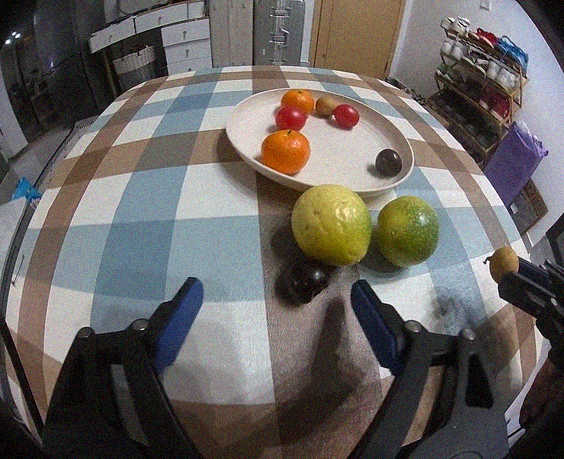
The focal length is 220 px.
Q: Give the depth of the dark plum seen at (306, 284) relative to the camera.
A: 4.5 inches
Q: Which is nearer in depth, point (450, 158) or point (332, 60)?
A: point (450, 158)
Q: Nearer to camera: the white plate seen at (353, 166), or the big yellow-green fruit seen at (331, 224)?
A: the big yellow-green fruit
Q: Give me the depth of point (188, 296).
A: 3.6 inches
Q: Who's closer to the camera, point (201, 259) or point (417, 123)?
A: point (201, 259)
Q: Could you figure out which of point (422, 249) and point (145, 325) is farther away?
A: point (422, 249)
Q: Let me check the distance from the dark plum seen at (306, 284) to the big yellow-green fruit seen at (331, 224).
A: 1.4 inches
